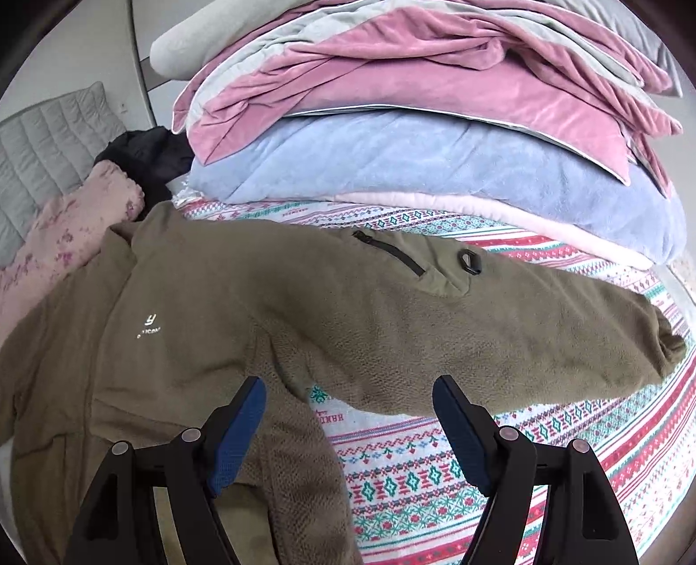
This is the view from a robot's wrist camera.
Of pixel (238, 323) and pixel (402, 404), the camera is closer to pixel (402, 404).
As for pixel (550, 372) and pixel (241, 303), the farther away is pixel (241, 303).
Pixel (331, 132) lies at roughly 341 millimeters from the camera.
The depth of pixel (132, 394) is 198 millimeters.
From where the picture was taken, pixel (570, 352) is about 196 millimeters away.
